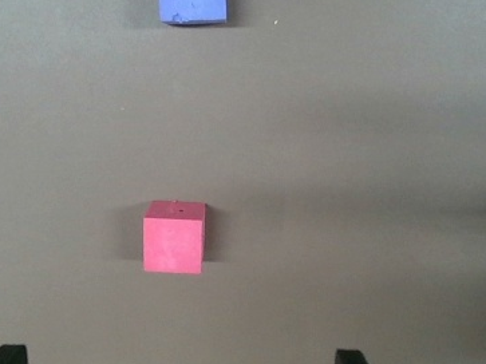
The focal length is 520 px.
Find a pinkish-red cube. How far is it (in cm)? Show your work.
Pixel: (173, 222)
Edge pixels: (171, 272), (175, 202)
Size in the image = √((175 − 171)² + (272 − 202)²) = 70 px
True size ≈ 7.7 cm
Depth = focal length × true size ÷ size in the image = 520 × 7.7 ÷ 70 = 57.2 cm
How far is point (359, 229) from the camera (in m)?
0.579
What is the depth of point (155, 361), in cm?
62.8
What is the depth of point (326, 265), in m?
0.591
